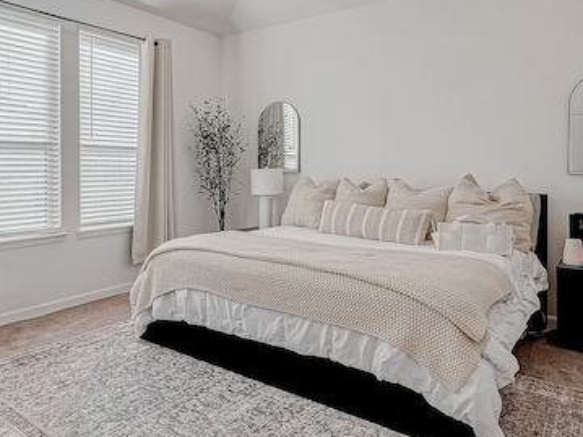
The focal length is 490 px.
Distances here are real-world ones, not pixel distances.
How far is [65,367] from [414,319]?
6.48ft

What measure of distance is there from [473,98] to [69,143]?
3.40 m

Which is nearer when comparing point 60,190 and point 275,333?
point 275,333

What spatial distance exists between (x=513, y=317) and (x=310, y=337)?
1076mm

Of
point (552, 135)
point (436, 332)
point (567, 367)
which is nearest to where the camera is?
point (436, 332)

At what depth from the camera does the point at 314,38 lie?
502 cm

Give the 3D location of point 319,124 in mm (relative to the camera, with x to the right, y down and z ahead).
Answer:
(260, -973, 5083)

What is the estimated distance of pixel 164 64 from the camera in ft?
14.9

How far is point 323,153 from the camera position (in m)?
5.08

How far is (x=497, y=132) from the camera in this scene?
4.25m

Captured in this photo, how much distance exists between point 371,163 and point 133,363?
2.89m

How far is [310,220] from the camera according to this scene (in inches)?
174

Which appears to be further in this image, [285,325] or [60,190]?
[60,190]

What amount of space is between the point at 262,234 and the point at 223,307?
1.11m

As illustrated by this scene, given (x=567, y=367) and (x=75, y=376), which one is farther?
(x=567, y=367)

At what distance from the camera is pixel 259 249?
3067 mm

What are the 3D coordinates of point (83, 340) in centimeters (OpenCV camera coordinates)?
(-143, 84, 327)

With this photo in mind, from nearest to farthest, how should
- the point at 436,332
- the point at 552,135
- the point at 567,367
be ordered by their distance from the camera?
the point at 436,332
the point at 567,367
the point at 552,135

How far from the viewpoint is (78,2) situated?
12.4 feet

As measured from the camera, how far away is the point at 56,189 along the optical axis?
383cm

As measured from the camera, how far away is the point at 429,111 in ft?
14.8

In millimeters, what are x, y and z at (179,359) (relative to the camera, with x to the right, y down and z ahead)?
(-703, 865, 3052)

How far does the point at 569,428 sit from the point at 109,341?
2552mm
